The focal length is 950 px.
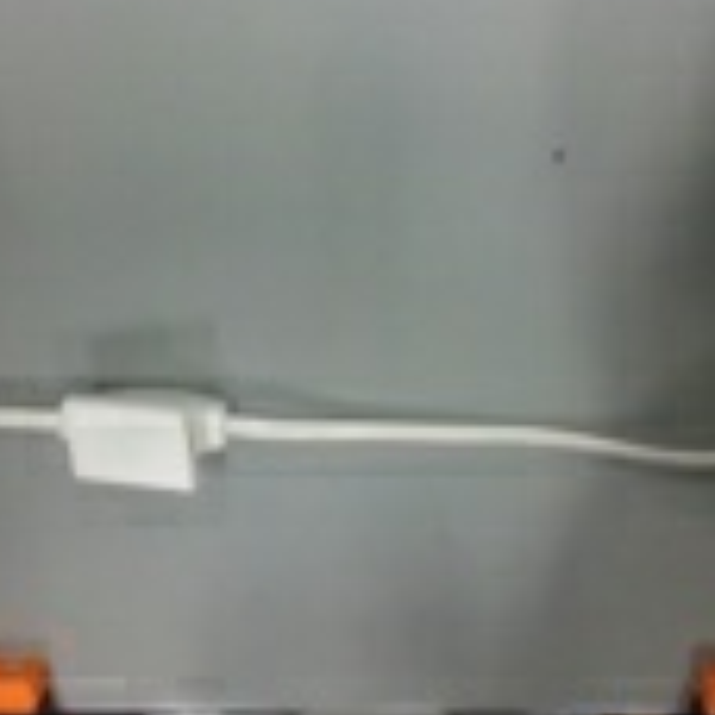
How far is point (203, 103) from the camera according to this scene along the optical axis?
0.309 meters

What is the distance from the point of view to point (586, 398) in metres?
0.340

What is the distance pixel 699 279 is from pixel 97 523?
0.776 ft

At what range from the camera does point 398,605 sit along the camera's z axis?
374 millimetres

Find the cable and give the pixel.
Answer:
(460, 435)

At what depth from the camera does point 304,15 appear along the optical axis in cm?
29.9

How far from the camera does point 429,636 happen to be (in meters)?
0.379

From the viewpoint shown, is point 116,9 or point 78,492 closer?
point 116,9

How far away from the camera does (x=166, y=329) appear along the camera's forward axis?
33.5cm

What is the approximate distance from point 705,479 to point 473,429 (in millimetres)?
91

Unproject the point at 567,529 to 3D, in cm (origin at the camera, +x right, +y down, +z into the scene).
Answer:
(8.0, 6.6, 36.0)

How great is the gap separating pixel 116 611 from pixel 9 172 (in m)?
0.172

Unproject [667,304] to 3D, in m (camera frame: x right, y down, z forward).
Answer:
(0.107, -0.018, 0.328)

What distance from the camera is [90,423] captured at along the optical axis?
320mm

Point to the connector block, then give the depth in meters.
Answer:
(134,442), 0.322 meters

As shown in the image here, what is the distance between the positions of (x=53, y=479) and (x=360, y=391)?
0.120m

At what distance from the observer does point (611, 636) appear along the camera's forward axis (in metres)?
0.378
